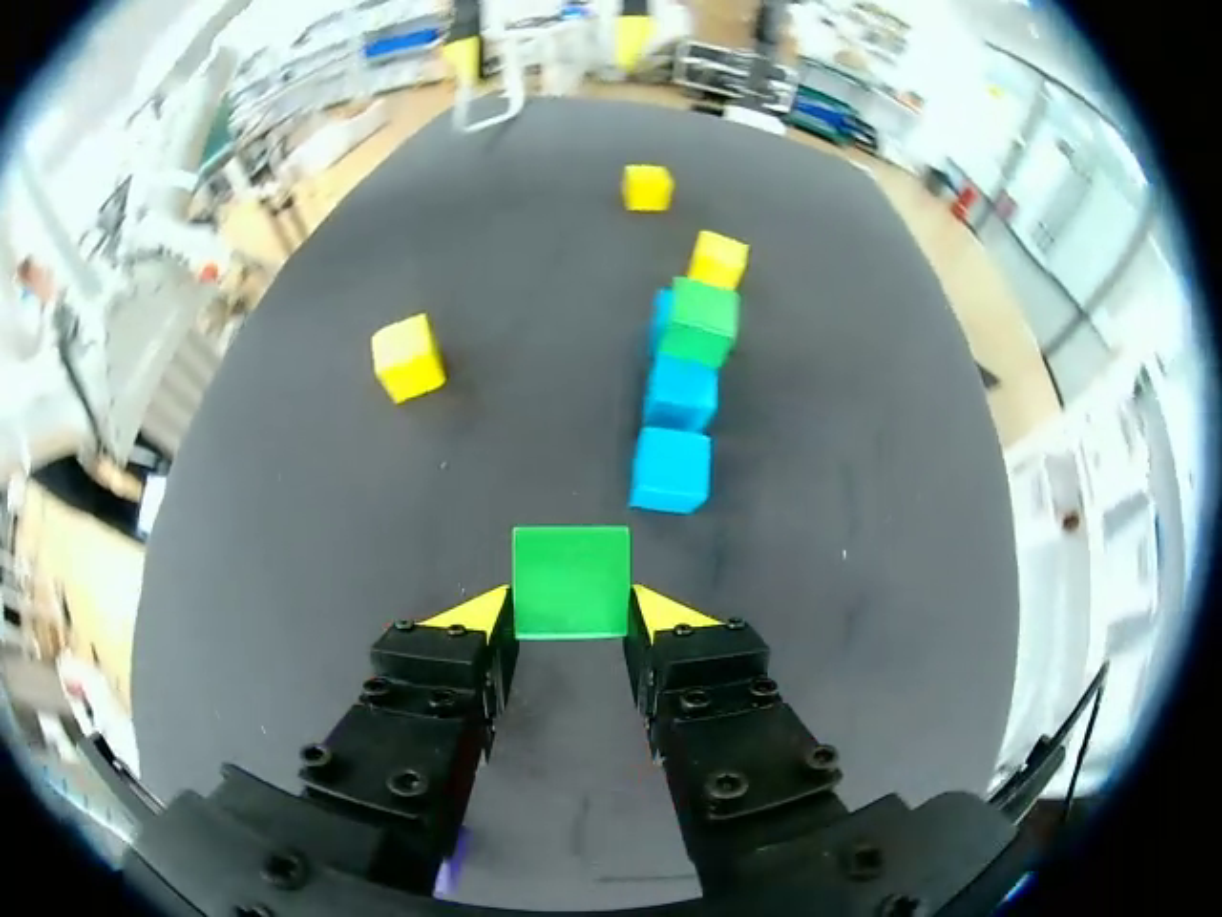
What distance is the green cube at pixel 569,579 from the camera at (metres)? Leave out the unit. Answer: 0.098
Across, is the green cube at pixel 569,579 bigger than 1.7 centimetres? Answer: Yes
